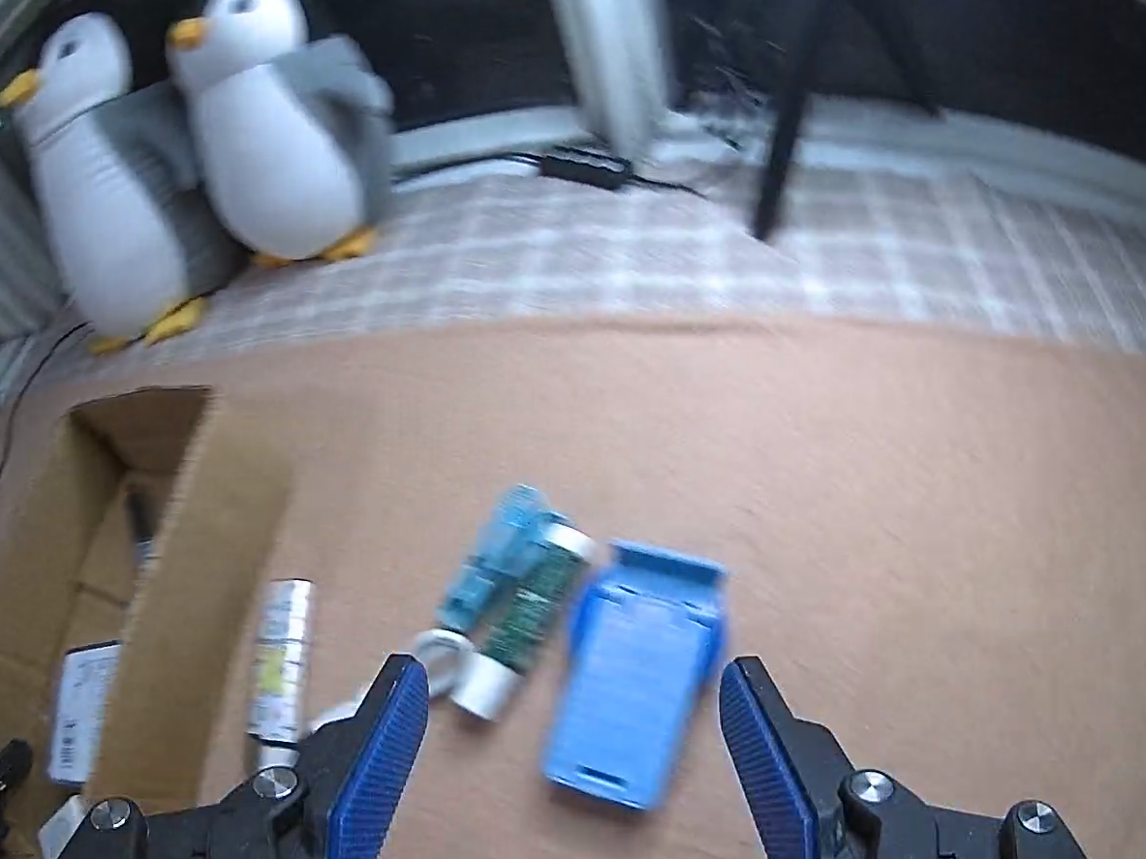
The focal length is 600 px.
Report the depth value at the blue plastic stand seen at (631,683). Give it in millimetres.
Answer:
Estimated at 174 mm.
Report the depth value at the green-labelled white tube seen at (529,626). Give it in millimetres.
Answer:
Estimated at 196 mm.
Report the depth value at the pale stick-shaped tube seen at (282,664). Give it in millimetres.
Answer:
Estimated at 210 mm.
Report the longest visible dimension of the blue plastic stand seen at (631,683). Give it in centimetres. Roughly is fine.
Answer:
Roughly 8 cm at its longest.
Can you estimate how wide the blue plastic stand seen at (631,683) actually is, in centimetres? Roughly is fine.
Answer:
4 cm, roughly.
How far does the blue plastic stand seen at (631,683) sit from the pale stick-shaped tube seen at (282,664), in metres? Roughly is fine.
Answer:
Around 0.14 m, point to point.
